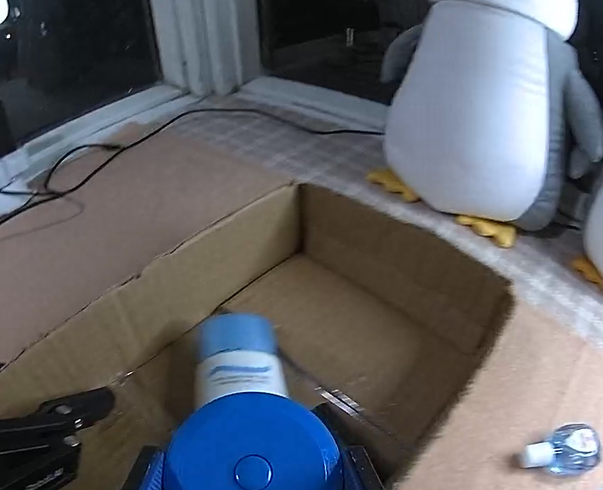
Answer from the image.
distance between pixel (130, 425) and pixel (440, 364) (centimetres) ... 19
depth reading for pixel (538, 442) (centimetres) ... 21
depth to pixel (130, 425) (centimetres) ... 21
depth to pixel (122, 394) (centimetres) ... 23
